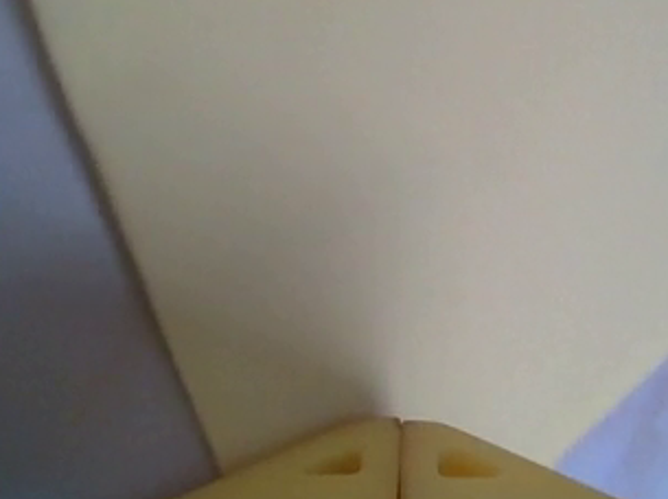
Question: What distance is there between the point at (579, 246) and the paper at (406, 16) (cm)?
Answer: about 4.4 centimeters

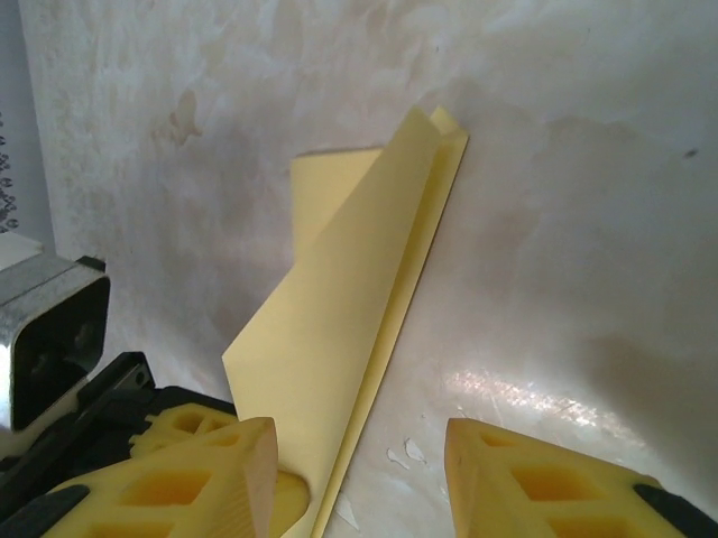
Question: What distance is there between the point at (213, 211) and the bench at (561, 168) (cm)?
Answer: about 18.3 centimeters

